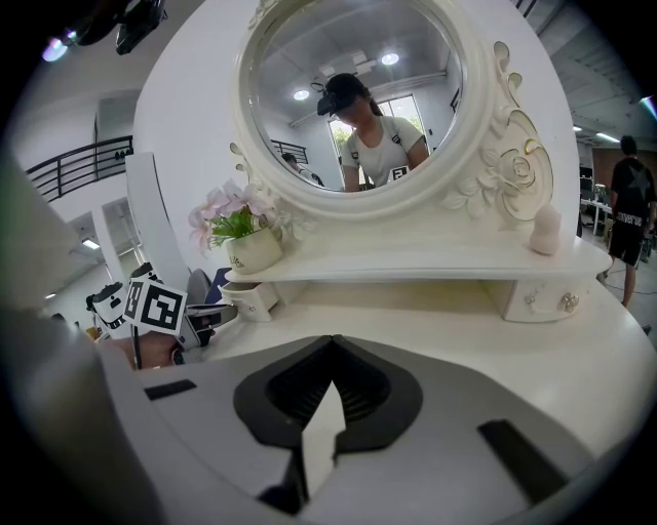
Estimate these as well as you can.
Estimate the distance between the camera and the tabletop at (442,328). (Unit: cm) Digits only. 17.9
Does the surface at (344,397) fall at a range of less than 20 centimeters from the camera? Yes.
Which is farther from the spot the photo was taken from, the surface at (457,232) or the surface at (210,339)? surface at (210,339)
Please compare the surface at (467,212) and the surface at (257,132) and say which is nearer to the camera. surface at (467,212)
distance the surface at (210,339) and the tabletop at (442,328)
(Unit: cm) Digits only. 44.6
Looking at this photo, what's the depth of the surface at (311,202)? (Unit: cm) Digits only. 29.1
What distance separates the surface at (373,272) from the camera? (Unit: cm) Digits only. 19.1
